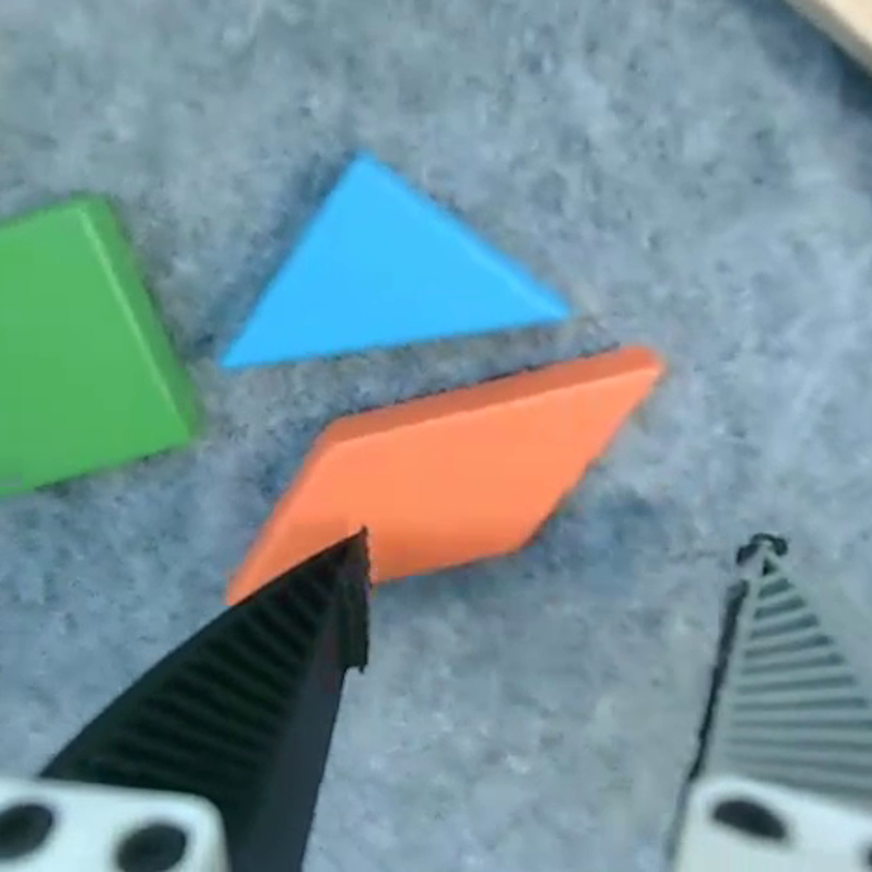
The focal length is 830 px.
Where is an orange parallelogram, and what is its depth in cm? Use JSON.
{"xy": [456, 469], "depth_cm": 12.5}
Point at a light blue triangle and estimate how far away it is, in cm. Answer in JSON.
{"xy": [380, 271], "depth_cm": 11.0}
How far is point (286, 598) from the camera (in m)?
0.110
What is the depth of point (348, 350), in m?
0.115
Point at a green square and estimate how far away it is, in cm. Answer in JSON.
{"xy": [21, 345], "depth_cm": 11.3}
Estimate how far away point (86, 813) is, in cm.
7.2
